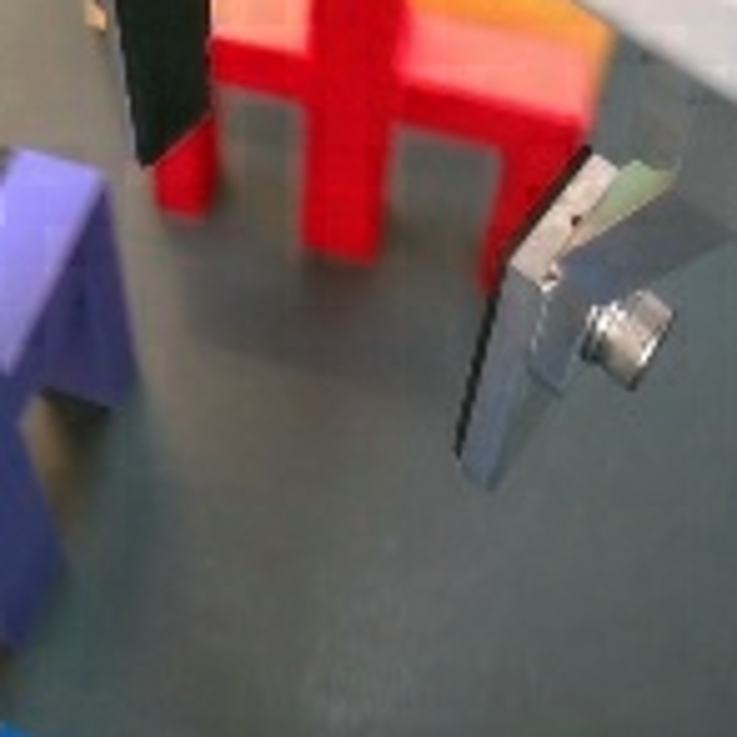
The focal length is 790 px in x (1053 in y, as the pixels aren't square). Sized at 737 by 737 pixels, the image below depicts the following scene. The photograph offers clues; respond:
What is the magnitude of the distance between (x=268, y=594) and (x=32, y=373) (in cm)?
9.0

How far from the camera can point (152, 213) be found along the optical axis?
32.0cm

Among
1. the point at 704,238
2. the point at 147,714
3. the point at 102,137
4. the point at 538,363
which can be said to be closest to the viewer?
the point at 704,238

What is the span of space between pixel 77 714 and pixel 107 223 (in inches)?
4.44

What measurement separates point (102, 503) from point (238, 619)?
0.056 metres

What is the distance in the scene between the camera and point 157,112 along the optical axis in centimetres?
16.5

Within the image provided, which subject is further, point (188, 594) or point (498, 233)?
point (498, 233)

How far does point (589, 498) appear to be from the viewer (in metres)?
0.277

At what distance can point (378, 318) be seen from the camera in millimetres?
306

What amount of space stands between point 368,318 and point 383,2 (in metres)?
0.089

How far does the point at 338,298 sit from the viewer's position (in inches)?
12.13

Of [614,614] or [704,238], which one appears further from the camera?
[614,614]

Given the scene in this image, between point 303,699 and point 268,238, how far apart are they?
0.146m

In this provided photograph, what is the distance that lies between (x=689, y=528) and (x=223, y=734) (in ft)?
0.538

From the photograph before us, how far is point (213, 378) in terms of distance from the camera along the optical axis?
11.13 inches

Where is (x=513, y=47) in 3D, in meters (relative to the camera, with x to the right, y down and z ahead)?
(0.049, -0.082, 0.279)

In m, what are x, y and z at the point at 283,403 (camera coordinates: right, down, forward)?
(-0.031, 0.010, 0.281)

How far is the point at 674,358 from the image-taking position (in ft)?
1.023

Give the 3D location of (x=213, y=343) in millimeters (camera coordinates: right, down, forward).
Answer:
(-59, -7, 291)

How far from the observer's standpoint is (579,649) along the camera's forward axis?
9.84 inches

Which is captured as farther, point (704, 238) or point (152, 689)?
point (152, 689)

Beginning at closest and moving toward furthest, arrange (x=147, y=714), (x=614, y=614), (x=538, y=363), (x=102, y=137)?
(x=538, y=363) → (x=147, y=714) → (x=614, y=614) → (x=102, y=137)

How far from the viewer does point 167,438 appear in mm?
268
